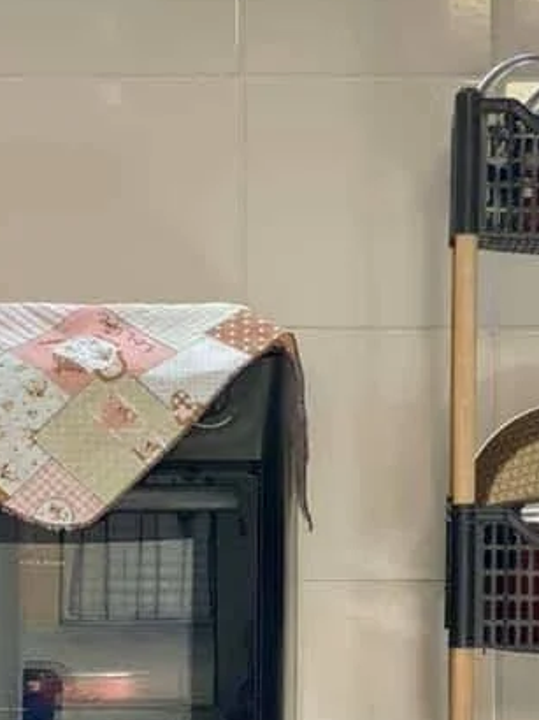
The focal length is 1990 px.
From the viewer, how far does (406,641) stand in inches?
96.2

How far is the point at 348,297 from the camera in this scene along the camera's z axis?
2464mm

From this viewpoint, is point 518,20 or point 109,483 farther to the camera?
point 518,20

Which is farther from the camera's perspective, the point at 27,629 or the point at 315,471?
the point at 315,471

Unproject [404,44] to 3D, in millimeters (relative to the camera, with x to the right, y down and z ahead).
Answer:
(168, -392, 2464)

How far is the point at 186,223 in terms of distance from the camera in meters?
2.48

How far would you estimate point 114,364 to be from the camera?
1.90 m

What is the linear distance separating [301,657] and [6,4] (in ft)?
2.91

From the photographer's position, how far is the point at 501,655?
2.43 meters

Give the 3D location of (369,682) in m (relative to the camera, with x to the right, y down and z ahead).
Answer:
(0.12, 0.40, 2.44)

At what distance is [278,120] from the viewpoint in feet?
8.11

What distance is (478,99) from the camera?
79.5 inches

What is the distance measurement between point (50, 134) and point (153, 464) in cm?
74

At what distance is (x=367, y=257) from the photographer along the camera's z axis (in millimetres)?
2464

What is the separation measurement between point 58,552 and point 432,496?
2.09 feet

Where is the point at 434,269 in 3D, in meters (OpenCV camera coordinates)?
(0.20, -0.11, 2.46)

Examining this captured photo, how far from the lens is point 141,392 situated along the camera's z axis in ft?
6.18

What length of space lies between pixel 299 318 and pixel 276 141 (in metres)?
0.22

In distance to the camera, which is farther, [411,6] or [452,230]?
[411,6]

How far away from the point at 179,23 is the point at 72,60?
5.5 inches

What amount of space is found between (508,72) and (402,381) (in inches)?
15.8
